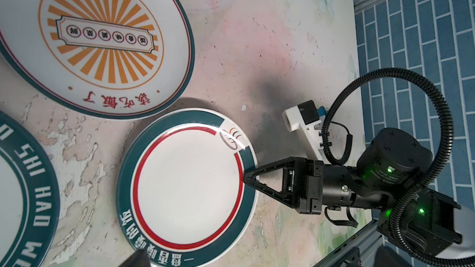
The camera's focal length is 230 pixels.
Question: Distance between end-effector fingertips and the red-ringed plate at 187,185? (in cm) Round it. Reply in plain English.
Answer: Approximately 22 cm.

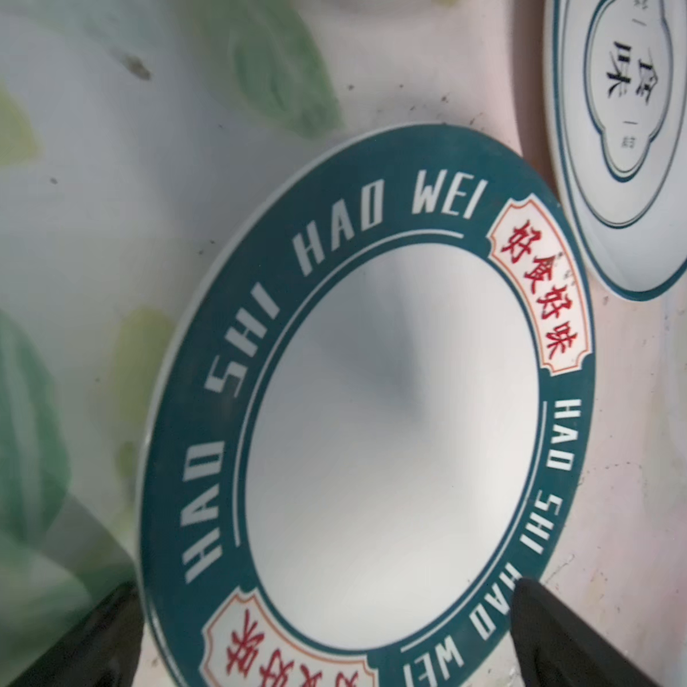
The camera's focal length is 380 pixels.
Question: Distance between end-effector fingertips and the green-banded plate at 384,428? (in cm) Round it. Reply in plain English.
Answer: Approximately 5 cm.

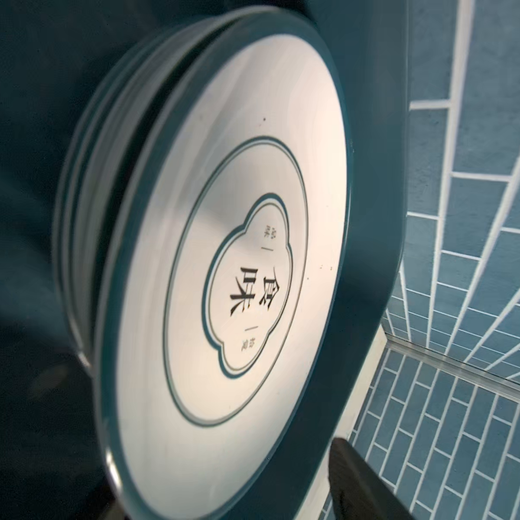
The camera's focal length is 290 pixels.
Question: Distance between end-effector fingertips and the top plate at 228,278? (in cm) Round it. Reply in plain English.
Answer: Approximately 6 cm.

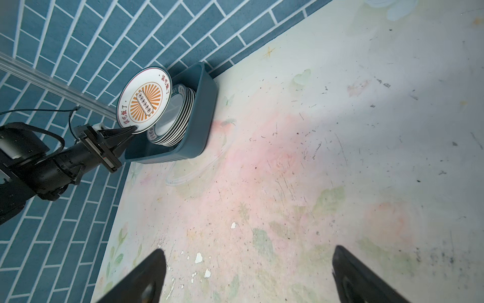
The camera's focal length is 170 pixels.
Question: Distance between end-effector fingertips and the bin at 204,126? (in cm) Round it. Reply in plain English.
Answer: Approximately 37 cm.

